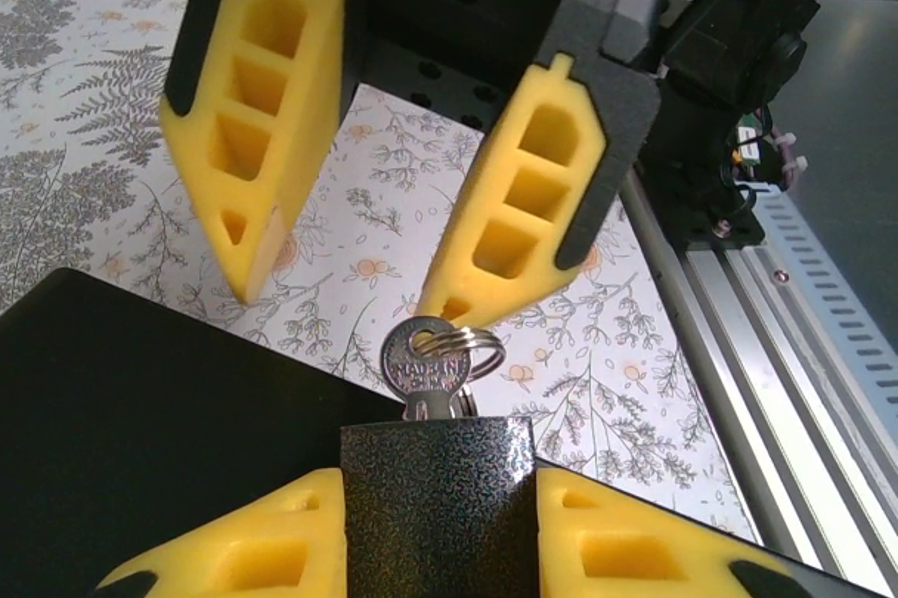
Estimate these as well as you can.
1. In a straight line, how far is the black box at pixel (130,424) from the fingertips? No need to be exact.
About 0.06 m
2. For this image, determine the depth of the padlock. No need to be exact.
About 0.08 m
